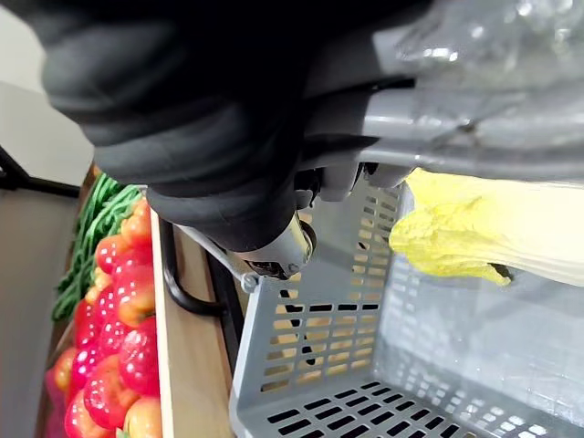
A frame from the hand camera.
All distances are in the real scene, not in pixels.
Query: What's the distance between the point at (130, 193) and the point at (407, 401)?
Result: Close to 20.2 inches.
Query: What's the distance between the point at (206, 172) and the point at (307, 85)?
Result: Close to 1.2 inches.
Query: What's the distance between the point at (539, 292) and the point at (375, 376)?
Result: Close to 7.2 inches.
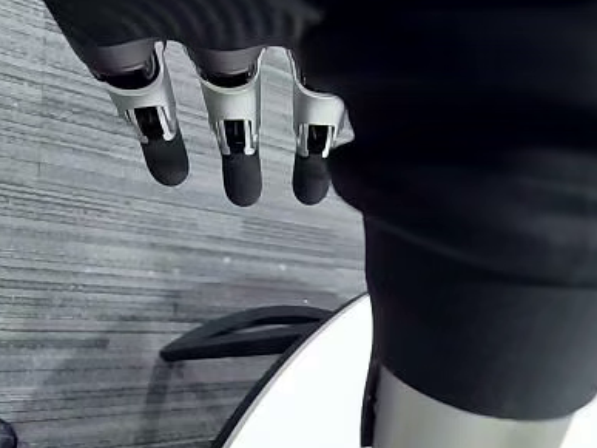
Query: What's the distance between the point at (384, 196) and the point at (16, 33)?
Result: Close to 28.4 inches.
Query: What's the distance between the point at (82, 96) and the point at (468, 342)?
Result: Close to 27.4 inches.
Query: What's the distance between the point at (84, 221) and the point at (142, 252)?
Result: Close to 3.1 inches.
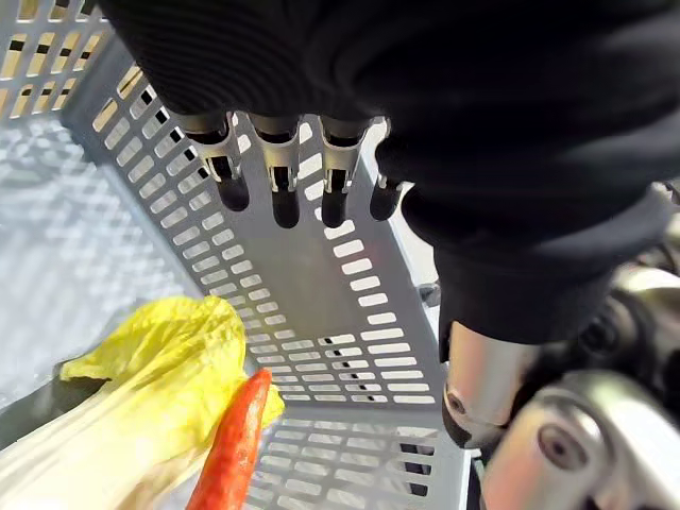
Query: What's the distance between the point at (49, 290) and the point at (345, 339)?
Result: Close to 8.5 inches.
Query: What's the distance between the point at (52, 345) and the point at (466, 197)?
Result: Close to 11.0 inches.
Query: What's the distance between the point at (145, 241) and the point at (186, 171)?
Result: Close to 3.1 inches.
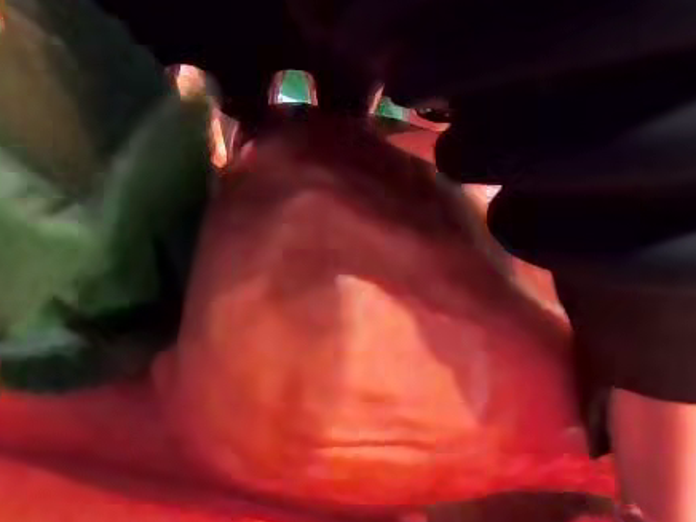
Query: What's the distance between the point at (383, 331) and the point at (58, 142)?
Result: Close to 2.7 inches.
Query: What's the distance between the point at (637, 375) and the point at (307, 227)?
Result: Close to 2.0 inches.
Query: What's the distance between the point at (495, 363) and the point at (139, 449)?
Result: Close to 2.7 inches.
